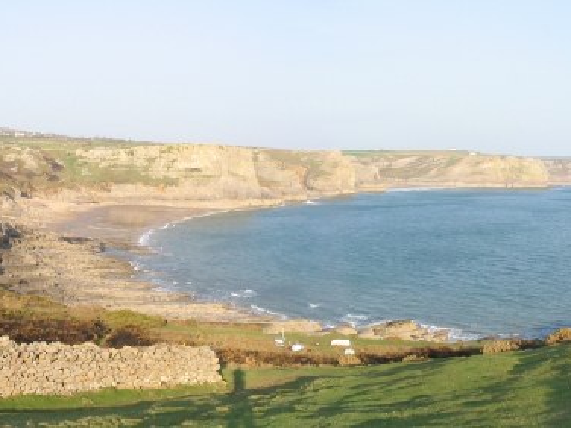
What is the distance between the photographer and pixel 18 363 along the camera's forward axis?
28.7 m

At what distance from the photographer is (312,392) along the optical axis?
27.8 m

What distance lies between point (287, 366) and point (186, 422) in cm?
1300

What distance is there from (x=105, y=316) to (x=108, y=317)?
460 mm

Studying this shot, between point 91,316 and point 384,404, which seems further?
point 91,316

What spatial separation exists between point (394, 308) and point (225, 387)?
4081cm

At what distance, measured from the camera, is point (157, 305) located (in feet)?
215

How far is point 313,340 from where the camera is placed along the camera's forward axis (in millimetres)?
44388

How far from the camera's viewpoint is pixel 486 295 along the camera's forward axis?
75.2 m

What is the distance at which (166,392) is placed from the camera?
3071cm

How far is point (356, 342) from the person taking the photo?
4432 centimetres

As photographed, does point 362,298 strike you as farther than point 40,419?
Yes

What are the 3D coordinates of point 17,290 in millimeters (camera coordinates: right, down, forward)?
(-24245, 6973, 65566)

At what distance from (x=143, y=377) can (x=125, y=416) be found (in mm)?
6212

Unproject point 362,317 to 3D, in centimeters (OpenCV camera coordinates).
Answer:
(732, 990, 6640)

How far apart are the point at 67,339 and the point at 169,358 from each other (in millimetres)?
7766

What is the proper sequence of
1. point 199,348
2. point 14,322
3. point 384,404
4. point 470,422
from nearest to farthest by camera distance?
1. point 470,422
2. point 384,404
3. point 199,348
4. point 14,322

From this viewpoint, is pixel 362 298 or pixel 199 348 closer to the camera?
pixel 199 348

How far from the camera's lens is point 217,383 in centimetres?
3218

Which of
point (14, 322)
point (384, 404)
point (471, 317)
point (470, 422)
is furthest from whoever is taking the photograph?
point (471, 317)

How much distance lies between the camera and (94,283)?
77.4 metres

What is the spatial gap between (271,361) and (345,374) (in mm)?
5439

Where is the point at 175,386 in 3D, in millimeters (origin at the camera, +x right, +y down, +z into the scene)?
(-4823, 7600, 31333)
